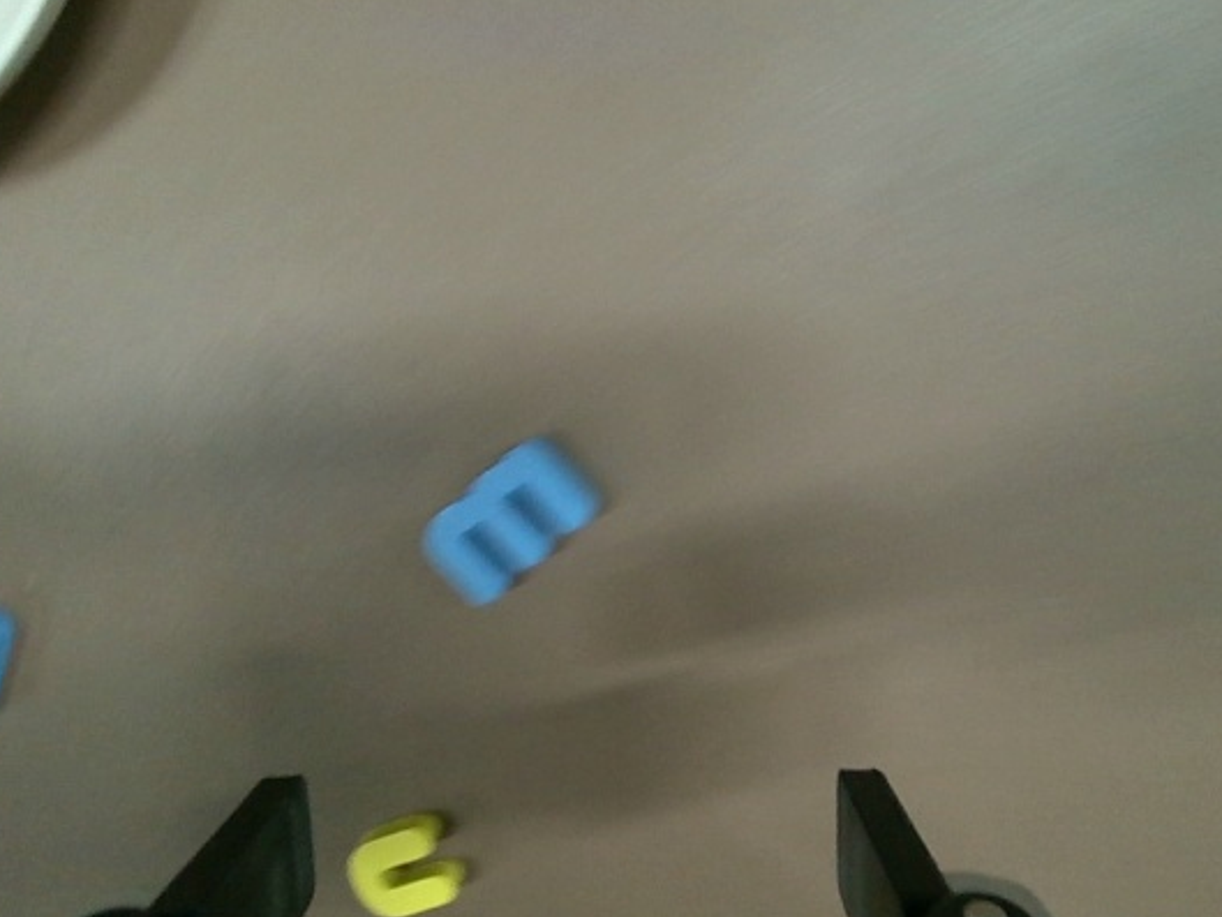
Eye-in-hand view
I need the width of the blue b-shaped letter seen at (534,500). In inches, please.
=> 0.9
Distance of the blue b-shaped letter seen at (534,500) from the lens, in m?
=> 0.210
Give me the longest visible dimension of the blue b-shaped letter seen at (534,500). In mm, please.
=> 40
